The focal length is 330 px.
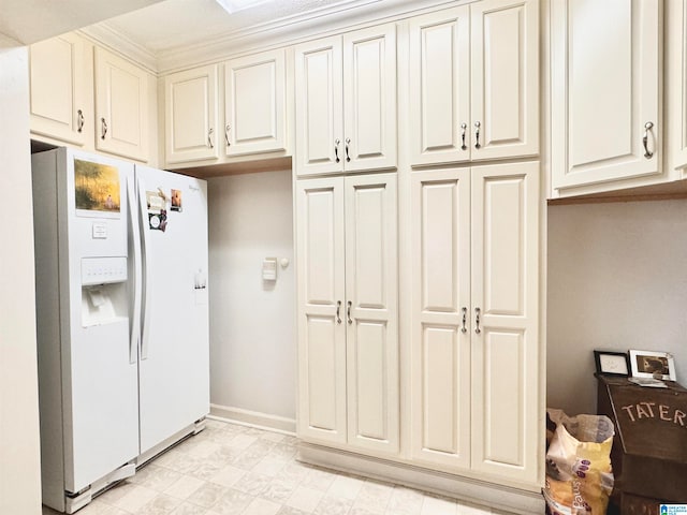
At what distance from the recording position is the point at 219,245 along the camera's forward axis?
2.67 meters

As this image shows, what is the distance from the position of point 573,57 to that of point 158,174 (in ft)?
7.42

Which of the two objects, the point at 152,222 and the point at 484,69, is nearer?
the point at 484,69

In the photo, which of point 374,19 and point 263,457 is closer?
point 374,19

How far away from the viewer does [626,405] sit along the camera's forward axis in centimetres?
155

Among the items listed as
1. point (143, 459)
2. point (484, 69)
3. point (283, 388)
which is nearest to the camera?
point (484, 69)

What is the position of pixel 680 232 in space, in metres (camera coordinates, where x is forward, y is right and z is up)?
(1.71, 1.74, 0.13)

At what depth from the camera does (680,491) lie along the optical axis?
136 centimetres

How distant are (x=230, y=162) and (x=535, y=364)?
2.13 m

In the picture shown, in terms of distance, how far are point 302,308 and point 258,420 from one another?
3.75 ft

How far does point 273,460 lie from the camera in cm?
212

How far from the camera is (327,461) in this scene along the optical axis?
204 cm

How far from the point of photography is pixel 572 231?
1.89m

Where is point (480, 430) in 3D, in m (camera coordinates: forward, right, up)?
(1.70, 0.70, -0.88)

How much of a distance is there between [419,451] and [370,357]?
1.81 feet

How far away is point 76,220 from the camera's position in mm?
1649

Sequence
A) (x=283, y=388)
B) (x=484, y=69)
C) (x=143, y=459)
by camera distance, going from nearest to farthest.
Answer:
(x=484, y=69) → (x=143, y=459) → (x=283, y=388)

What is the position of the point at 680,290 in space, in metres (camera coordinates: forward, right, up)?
(1.72, 1.74, -0.17)

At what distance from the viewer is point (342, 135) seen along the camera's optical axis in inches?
74.4

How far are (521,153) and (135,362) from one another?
2352 mm

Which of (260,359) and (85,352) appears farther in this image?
(260,359)

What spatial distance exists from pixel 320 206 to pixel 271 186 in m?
0.72

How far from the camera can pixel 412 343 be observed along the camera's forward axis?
70.9 inches
